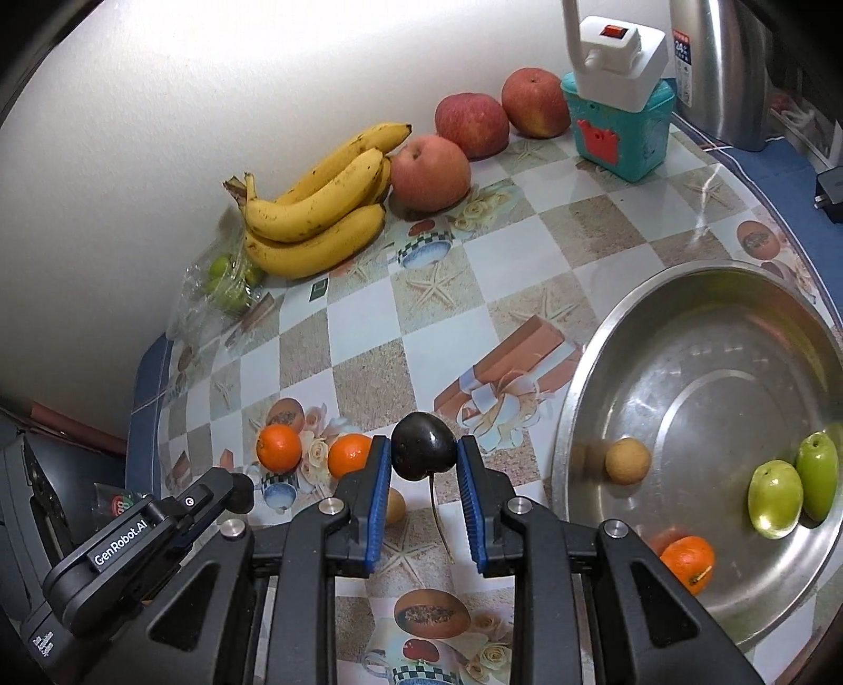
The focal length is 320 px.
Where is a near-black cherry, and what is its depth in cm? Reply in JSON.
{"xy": [423, 447], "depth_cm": 11.5}
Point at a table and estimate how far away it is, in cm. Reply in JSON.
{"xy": [369, 337], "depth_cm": 25.4}
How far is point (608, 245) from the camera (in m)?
0.192
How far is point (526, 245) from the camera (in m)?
0.222
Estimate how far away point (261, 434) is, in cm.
23.4
